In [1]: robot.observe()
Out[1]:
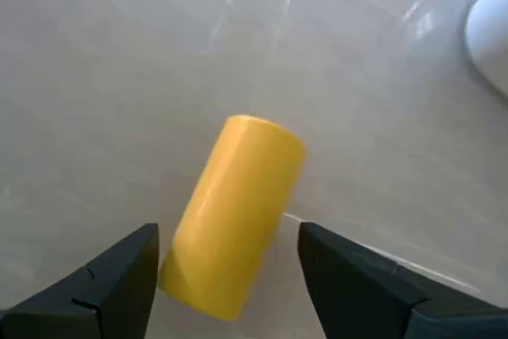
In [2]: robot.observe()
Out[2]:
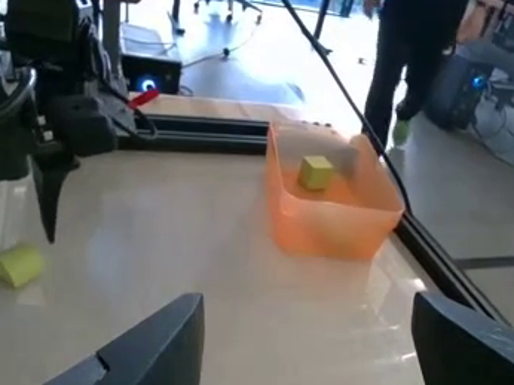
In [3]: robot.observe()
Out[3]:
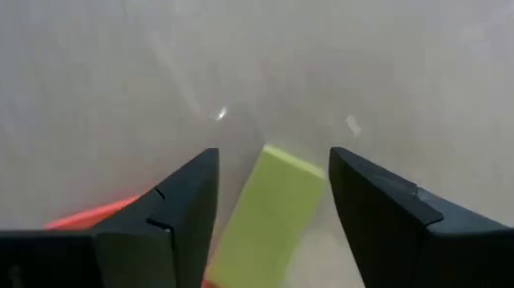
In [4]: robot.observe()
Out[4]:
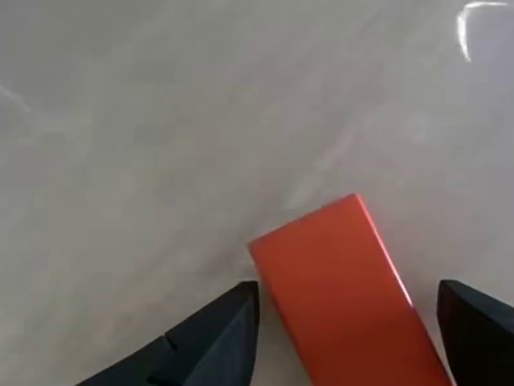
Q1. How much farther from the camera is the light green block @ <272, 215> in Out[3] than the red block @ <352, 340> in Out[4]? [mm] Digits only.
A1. 43

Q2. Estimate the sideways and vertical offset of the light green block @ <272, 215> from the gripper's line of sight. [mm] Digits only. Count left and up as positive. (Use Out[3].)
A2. [1, -36]

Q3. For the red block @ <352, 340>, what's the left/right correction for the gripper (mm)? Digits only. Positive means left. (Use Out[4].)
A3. 3

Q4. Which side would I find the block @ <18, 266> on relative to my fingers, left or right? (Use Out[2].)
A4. left

